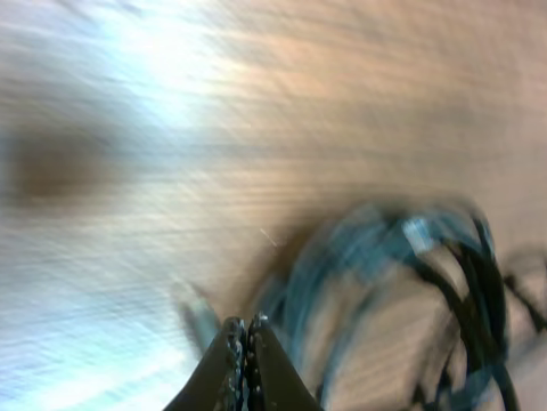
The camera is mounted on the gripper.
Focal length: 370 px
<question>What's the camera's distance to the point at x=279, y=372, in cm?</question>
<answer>6.5</answer>
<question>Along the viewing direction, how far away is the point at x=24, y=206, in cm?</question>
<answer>12.1</answer>
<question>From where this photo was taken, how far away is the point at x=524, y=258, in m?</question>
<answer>0.274</answer>
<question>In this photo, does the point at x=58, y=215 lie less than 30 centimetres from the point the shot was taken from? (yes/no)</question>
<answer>Yes.</answer>
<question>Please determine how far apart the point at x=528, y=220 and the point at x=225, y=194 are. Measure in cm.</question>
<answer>22.8</answer>
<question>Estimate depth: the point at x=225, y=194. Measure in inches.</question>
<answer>6.1</answer>
